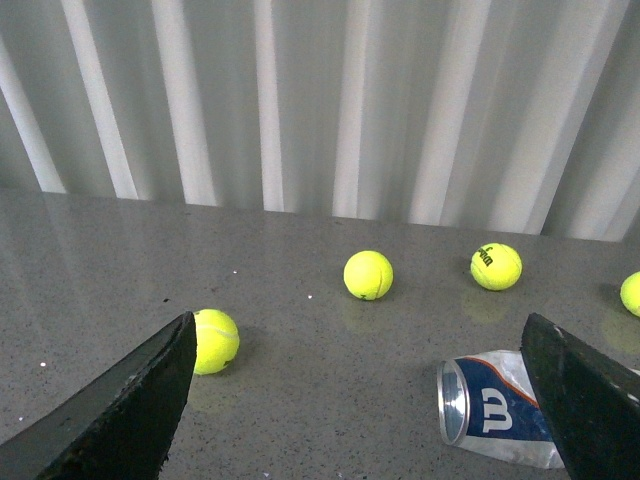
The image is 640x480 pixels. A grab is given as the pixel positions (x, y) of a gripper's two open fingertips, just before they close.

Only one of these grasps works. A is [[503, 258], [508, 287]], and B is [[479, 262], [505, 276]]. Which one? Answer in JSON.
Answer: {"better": "A", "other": "too_narrow"}

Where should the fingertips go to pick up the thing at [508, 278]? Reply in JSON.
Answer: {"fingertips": [[466, 260], [525, 276]]}

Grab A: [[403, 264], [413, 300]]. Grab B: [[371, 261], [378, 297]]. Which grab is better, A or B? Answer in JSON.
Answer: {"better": "B", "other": "misses"}

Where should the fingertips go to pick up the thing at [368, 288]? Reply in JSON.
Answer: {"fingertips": [[338, 274], [397, 278]]}

